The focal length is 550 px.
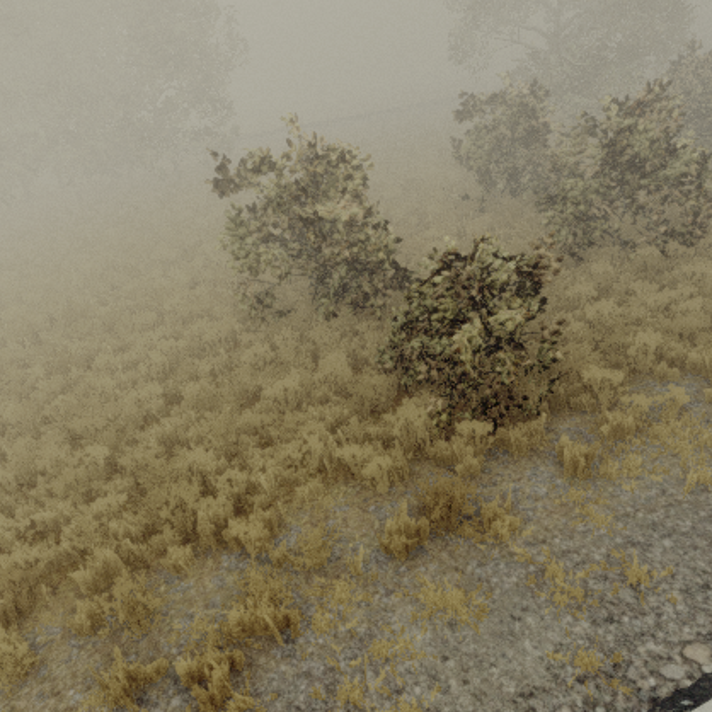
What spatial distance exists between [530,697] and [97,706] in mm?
3731

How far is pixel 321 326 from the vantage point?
1053 centimetres

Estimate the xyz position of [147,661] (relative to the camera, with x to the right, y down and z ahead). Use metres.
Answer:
(-2.00, 2.93, 4.91)

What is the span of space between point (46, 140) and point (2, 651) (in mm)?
29692

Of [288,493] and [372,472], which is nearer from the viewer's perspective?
[372,472]

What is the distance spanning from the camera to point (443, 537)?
19.7ft

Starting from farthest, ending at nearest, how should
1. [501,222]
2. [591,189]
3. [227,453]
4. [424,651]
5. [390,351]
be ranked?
[501,222] → [591,189] → [390,351] → [227,453] → [424,651]

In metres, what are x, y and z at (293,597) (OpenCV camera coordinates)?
(-0.65, 2.49, 5.44)

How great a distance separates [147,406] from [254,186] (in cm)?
443

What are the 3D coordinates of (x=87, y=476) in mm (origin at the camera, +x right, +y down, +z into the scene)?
(-3929, 1760, 7572)

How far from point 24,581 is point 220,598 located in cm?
254

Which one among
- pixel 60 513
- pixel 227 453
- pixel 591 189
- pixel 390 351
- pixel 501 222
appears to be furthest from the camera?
pixel 501 222

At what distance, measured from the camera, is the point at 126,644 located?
16.7 feet

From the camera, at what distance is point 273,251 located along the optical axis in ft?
32.7

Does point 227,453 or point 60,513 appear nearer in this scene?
point 60,513

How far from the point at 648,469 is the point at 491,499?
1904 mm

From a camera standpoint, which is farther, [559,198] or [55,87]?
[55,87]

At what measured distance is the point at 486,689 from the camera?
4487mm

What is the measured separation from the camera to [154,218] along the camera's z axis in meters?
21.4

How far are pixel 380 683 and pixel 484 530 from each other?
209 cm

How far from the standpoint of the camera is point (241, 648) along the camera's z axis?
4.97 meters

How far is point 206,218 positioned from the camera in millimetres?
20667

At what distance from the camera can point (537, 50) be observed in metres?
30.2
